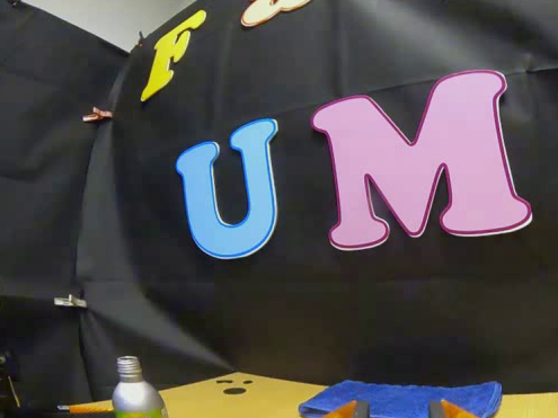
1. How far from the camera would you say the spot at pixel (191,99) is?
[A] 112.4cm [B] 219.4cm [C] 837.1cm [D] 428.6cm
[A]
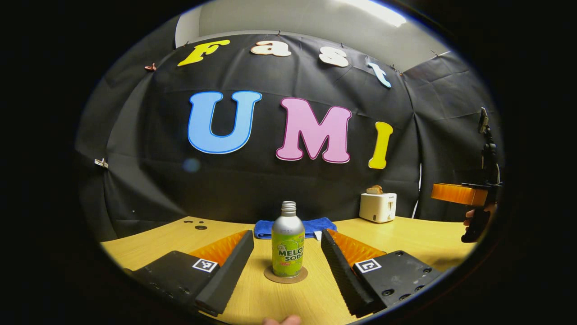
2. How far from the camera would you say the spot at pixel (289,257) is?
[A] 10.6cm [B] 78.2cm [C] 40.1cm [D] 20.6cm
[D]
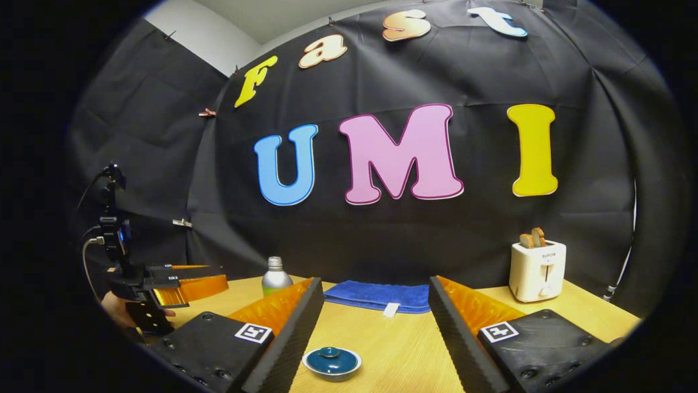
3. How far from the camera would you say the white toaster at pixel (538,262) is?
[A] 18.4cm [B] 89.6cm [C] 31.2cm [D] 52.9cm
[C]
